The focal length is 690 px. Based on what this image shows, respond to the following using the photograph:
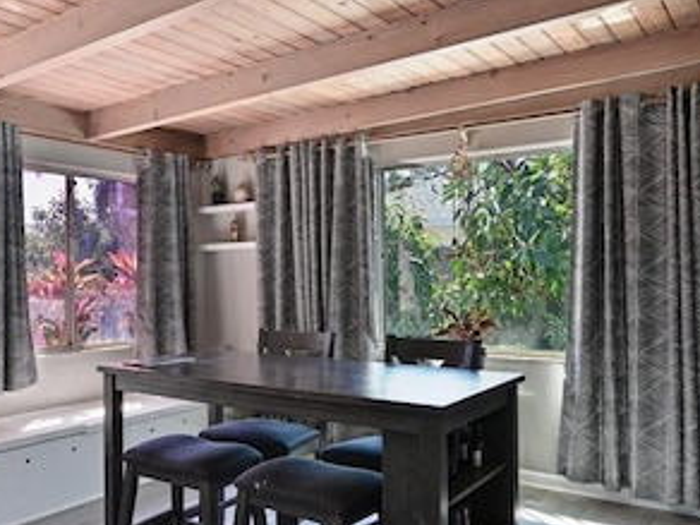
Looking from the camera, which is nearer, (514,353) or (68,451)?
(68,451)

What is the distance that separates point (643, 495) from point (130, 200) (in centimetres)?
370

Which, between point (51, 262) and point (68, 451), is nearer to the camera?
point (68, 451)

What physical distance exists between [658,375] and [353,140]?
2240 mm

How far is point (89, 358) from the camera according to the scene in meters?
4.42

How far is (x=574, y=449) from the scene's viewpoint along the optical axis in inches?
157

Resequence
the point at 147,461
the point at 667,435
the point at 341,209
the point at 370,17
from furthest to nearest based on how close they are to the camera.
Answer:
the point at 341,209 > the point at 667,435 > the point at 370,17 > the point at 147,461

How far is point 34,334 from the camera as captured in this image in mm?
4129

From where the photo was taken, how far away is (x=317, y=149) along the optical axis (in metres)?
4.77

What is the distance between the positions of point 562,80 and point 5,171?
311cm

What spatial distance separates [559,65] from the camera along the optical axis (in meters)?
3.88

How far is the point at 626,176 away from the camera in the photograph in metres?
3.89

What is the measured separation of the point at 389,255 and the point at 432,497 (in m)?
2.87

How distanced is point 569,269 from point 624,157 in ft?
2.34

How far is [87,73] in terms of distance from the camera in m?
3.63

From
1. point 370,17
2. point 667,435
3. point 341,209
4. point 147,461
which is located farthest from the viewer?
point 341,209

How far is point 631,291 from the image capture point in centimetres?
387

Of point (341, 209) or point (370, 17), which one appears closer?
point (370, 17)

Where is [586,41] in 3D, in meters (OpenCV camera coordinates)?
(1.12, -1.08, 3.68)

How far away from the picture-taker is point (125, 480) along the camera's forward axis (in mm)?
2713

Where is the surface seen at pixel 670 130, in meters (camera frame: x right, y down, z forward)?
(1.56, -0.66, 3.81)

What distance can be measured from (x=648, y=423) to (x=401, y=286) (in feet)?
5.48

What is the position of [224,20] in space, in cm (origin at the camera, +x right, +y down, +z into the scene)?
(-59, -109, 309)
